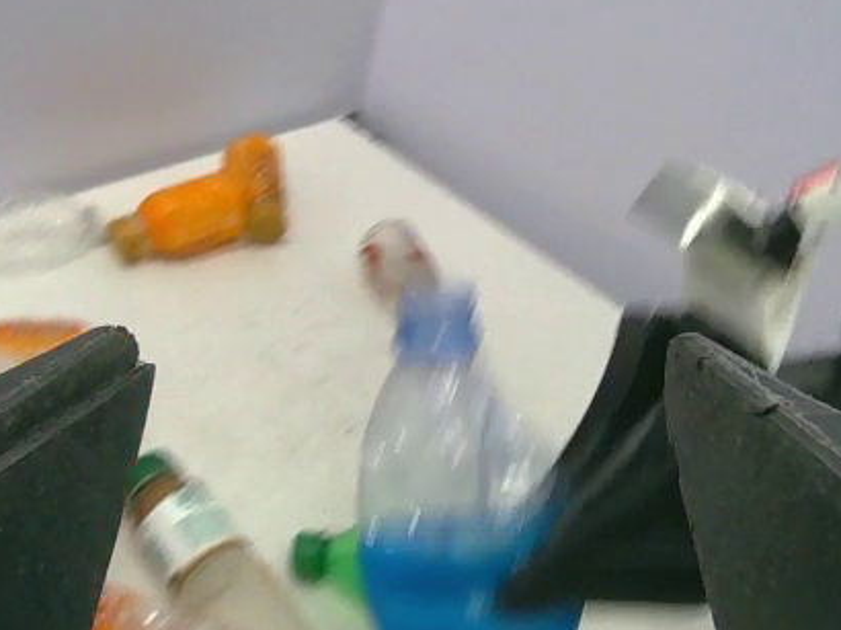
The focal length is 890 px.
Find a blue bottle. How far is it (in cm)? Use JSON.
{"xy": [456, 462], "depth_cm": 32.7}
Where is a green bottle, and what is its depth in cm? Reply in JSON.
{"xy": [323, 553], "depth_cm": 58.0}
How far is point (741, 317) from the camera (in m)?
0.306
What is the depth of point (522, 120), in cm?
99.7
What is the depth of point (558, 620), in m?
0.331
